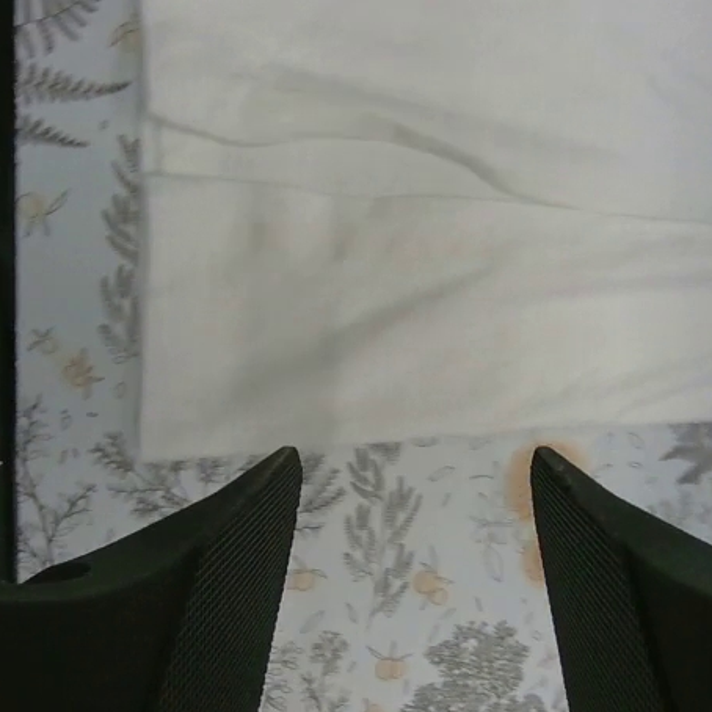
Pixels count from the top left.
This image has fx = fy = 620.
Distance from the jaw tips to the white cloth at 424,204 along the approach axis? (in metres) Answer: 0.15
